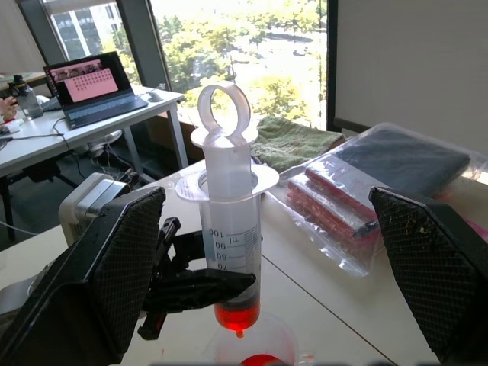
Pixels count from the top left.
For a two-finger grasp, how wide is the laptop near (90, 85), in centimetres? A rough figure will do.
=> Approximately 30 centimetres.
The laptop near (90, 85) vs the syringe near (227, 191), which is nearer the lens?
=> The syringe.
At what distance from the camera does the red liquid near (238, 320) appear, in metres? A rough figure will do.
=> Approximately 0.24 metres.
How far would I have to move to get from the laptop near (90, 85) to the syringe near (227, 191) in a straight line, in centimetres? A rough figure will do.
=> Approximately 137 centimetres.
